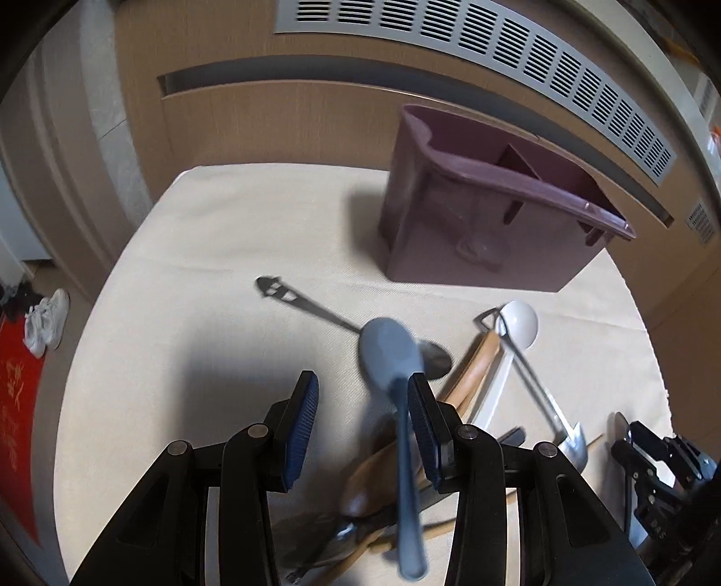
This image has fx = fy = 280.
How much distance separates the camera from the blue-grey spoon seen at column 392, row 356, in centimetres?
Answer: Depth: 15.2 cm.
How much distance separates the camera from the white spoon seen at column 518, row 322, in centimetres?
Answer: Depth: 19.2 cm.
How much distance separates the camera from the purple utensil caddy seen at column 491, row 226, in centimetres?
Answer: Depth: 14.6 cm.
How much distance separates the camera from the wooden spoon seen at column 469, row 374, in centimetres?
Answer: Depth: 15.5 cm.
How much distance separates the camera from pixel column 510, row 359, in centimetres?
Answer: Depth: 17.3 cm.
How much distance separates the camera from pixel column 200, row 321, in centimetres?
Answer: Depth: 15.4 cm.
